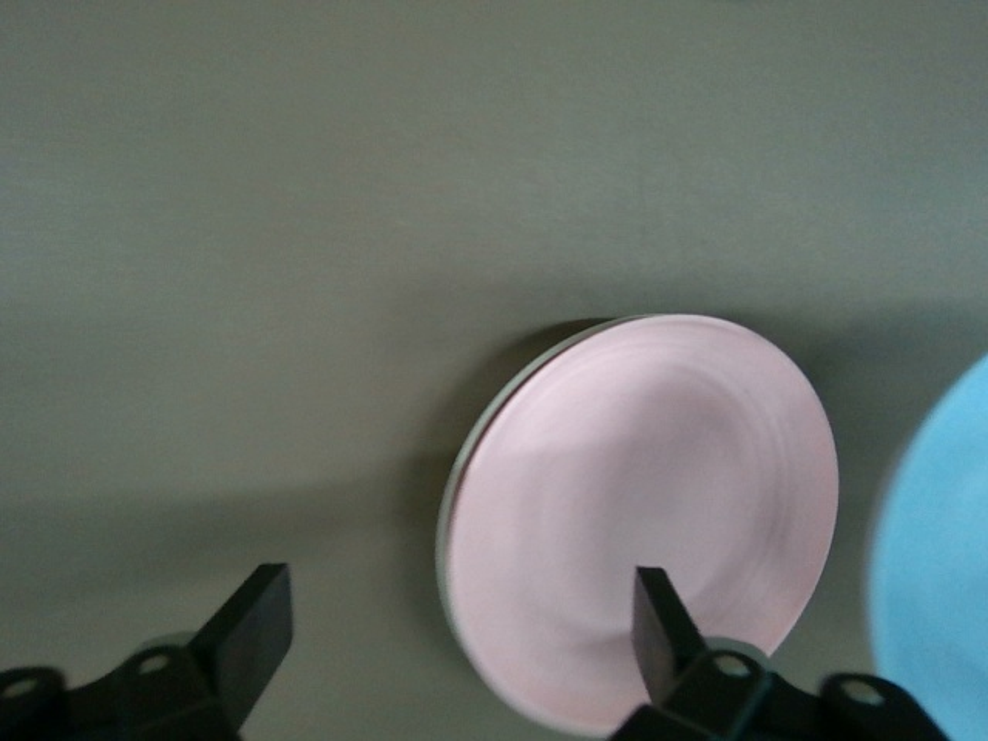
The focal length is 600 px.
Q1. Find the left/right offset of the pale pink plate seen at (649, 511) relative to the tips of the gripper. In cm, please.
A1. 8.2 centimeters to the right.

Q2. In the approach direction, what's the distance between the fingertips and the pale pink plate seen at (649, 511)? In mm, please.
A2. 122 millimeters.

